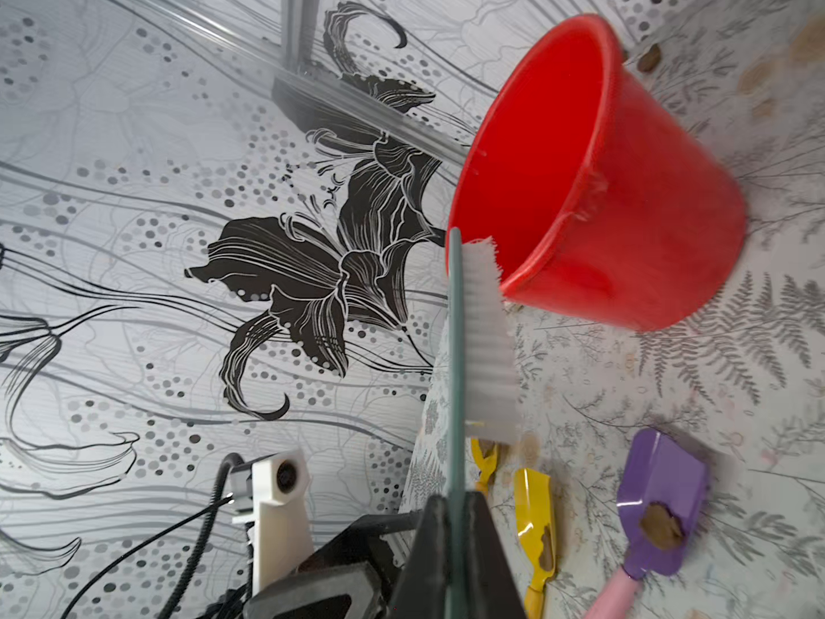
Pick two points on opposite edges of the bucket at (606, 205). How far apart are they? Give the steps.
Real size ≈ 24.3 cm
Opposite edges: (500, 92), (683, 317)
Size in the image = sqrt((683 - 500)^2 + (317 - 92)^2) = 290 px
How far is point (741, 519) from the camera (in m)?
0.255
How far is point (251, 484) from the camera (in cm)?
27.8
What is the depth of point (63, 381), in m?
0.596
